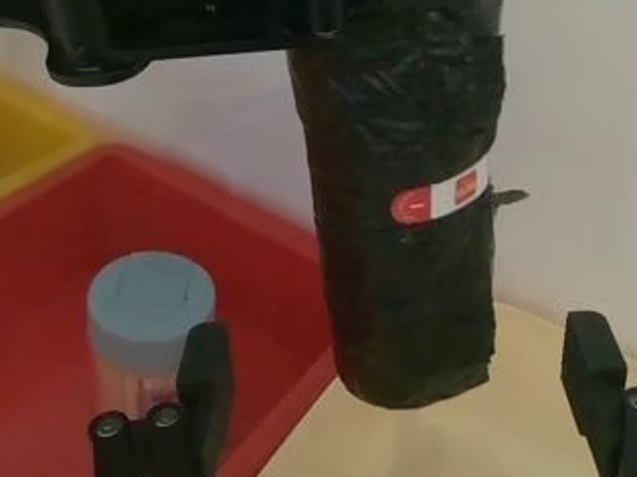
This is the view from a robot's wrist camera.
> Using depth, how far is pixel (55,51) from pixel (500,467)? Reply in plain English.
Estimated: 24.6 centimeters.
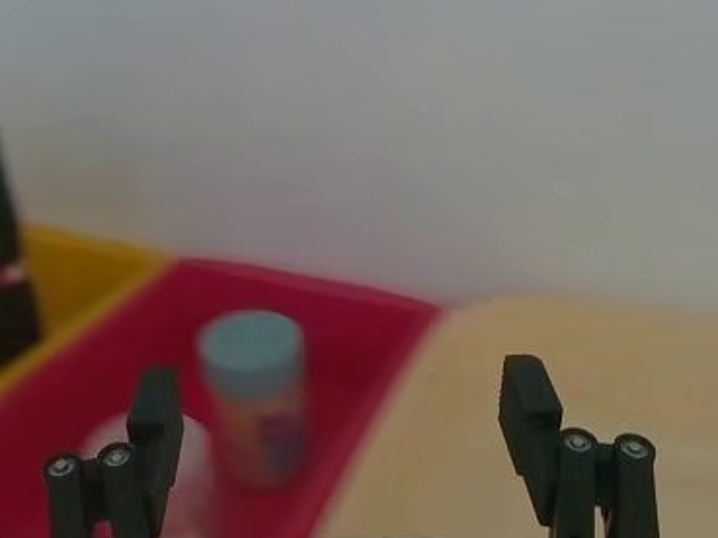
> Using depth, how far is pixel (244,108) from pixel (408,88)? Reply in plain English.
Estimated: 10.2 centimeters.
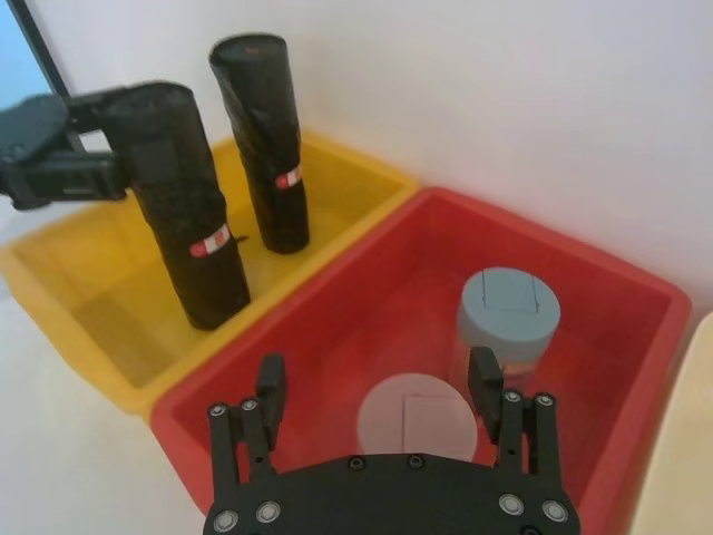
> Using depth, how far is pixel (39,381) from pixel (114,334)? Reply in plain English.
Estimated: 5.2 centimeters.
